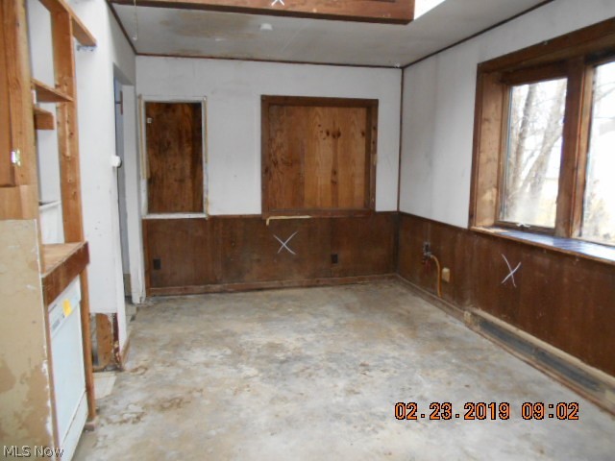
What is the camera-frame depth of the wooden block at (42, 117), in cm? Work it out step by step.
Edges: (39, 107), (39, 130)
Actual size across the view ≈ 10.9 cm
Size in the image = 130 − 107 = 23 px
Focal length ≈ 460 px
Distance = focal length × actual size / size in the image = 460 × 10.9 / 23 = 218.0 cm
